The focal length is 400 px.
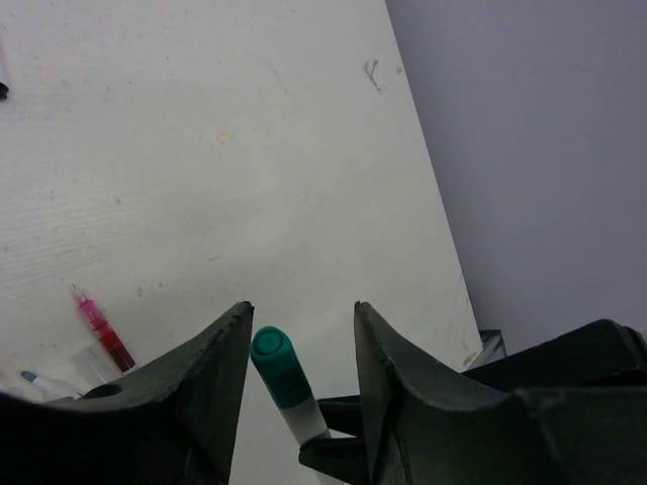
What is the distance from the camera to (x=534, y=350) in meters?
0.150

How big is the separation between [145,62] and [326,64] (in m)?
0.220

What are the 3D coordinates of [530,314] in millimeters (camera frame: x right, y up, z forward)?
(319, -110, 623)

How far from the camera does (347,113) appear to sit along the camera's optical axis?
0.473m

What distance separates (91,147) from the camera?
0.267 metres

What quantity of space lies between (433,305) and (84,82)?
457 millimetres

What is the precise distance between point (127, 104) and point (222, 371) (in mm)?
266

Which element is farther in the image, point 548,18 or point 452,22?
point 452,22

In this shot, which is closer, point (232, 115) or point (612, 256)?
point (232, 115)

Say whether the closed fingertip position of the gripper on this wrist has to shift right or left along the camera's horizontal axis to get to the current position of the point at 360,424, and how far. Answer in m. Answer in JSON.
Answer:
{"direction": "right", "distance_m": 0.020}

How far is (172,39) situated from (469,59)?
0.438 metres

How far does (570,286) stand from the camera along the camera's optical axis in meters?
0.575

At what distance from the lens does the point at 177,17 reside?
330 mm

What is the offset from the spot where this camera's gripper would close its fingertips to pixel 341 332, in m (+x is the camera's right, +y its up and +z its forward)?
(0.020, -0.066, 0.259)

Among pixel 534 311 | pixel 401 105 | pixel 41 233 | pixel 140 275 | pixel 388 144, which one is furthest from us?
pixel 534 311

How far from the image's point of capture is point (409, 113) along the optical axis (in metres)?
0.581

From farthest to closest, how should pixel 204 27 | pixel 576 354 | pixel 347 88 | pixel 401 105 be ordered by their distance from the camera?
pixel 401 105, pixel 347 88, pixel 204 27, pixel 576 354

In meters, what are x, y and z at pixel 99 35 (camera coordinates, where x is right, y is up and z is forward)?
(-0.167, 0.152, 0.282)

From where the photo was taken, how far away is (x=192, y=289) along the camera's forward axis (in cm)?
30.3

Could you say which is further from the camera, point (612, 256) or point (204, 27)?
point (612, 256)

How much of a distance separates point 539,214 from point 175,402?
614mm

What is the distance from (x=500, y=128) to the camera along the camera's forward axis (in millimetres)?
579

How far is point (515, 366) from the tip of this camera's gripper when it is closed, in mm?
82

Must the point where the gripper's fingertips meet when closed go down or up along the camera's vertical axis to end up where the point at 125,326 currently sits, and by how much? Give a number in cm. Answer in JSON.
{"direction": "down", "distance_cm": 3.1}

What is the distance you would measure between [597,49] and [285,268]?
1.558 ft

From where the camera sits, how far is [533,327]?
2.051 ft

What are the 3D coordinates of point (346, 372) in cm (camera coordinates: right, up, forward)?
(1.7, -13.0, 40.3)
